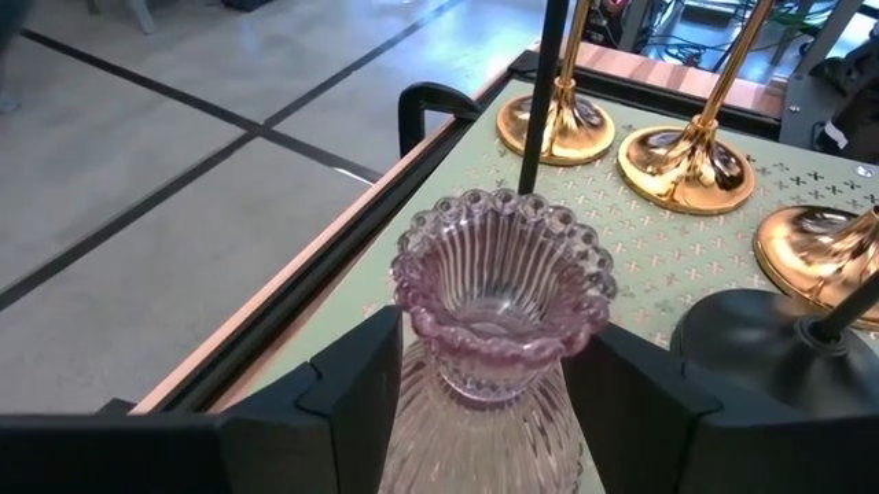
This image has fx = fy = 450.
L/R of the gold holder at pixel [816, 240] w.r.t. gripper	Right.
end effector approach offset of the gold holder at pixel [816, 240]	3.2 inches.
